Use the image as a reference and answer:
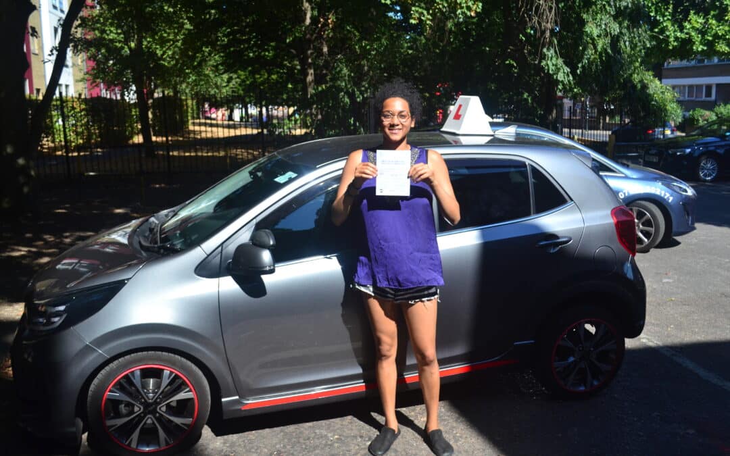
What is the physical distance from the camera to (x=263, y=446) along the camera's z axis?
4055 millimetres

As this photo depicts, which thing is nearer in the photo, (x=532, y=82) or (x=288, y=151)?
(x=288, y=151)

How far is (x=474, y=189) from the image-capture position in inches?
169

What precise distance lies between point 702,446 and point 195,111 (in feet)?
61.2

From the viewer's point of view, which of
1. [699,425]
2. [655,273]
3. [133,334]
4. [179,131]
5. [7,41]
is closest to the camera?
[133,334]

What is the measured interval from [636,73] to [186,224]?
18.5 meters

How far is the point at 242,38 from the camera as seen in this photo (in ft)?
57.2

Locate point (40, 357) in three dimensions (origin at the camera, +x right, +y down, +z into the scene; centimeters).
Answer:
(-170, 68, 357)

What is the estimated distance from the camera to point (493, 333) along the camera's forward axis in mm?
4262

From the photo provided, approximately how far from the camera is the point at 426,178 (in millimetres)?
3449

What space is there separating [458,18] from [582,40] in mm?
3171

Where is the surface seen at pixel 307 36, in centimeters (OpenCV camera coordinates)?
(-141, -475, 1688)

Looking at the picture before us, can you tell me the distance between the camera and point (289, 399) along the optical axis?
3.95 meters

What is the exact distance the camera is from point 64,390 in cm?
356

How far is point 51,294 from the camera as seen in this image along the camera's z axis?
148 inches

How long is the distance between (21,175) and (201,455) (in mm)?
8387

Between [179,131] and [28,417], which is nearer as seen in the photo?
[28,417]

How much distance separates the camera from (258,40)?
57.3 feet

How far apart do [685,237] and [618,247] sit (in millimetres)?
6253

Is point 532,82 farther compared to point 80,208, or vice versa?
point 532,82

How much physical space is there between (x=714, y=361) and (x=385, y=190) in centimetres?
348

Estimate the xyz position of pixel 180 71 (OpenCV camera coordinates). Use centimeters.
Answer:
(-705, -596, 2603)

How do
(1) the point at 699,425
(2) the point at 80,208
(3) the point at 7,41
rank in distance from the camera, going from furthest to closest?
(2) the point at 80,208, (3) the point at 7,41, (1) the point at 699,425
